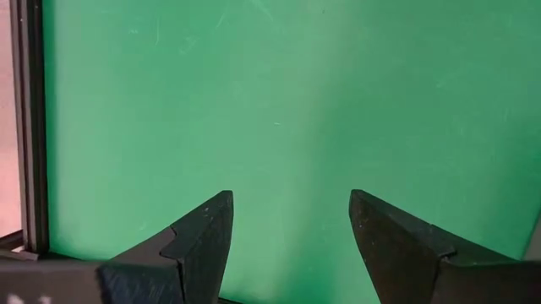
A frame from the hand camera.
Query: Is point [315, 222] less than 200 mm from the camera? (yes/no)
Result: no
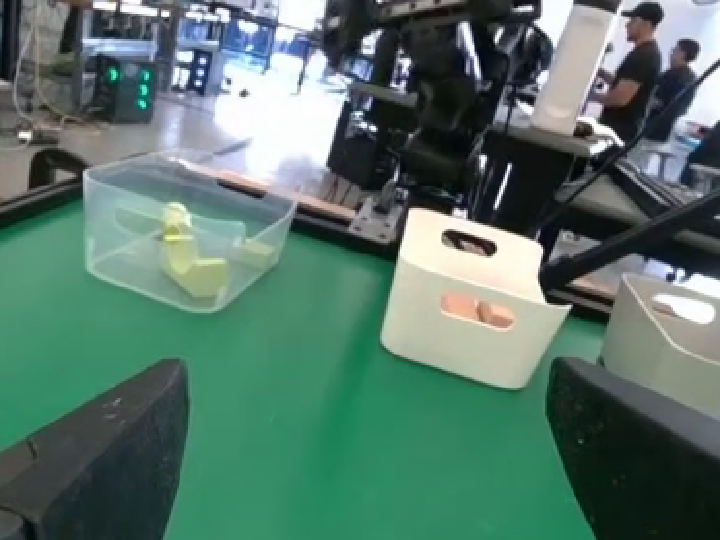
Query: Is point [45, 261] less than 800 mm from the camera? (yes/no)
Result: yes
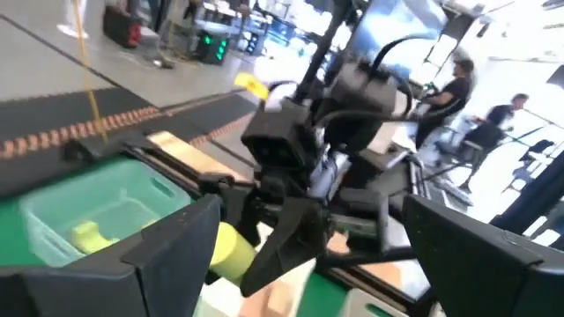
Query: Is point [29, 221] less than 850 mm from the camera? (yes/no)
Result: yes
